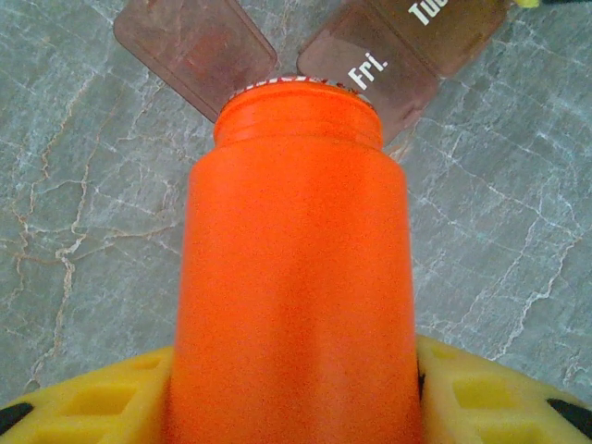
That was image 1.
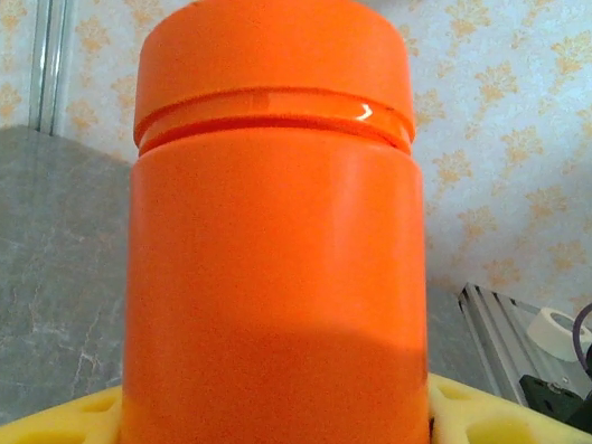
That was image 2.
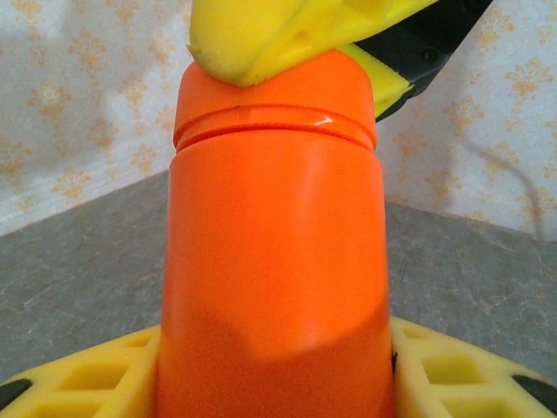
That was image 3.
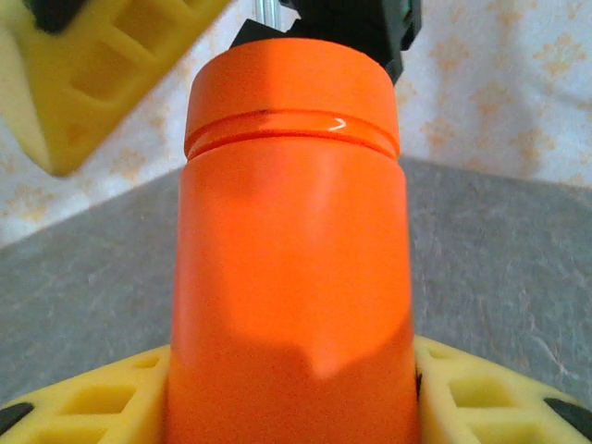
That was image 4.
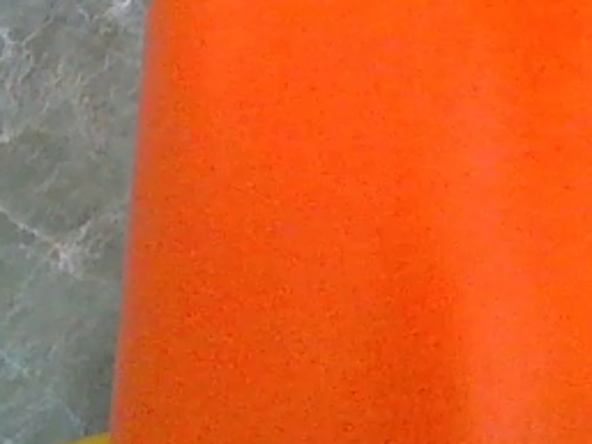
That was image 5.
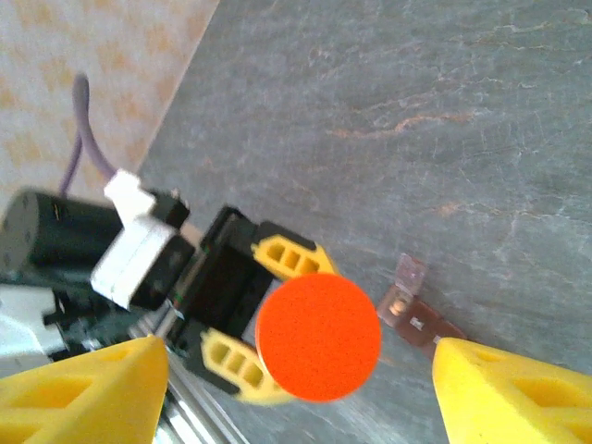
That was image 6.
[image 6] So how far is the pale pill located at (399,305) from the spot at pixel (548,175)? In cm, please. Approximately 18.4 cm
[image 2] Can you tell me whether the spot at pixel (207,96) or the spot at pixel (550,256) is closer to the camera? The spot at pixel (207,96)
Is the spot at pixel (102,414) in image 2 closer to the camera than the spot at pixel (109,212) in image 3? Yes
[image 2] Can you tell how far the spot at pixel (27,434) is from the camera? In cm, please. Approximately 6.3 cm
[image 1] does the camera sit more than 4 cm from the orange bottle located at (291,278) Yes
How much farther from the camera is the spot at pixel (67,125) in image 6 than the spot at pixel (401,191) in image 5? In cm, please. 57.9 cm
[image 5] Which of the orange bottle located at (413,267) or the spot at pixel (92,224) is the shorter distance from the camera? The orange bottle located at (413,267)
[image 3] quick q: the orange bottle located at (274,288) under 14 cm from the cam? Yes
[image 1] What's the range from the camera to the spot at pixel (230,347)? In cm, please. Approximately 6.3 cm
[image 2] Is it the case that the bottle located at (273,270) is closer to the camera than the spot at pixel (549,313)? Yes
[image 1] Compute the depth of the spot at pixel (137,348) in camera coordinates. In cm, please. Approximately 14.6 cm
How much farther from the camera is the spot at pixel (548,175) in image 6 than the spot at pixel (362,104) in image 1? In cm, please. 24.7 cm
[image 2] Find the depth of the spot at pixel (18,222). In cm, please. Approximately 43.6 cm
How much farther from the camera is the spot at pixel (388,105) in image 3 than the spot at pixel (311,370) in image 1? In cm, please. 6.5 cm
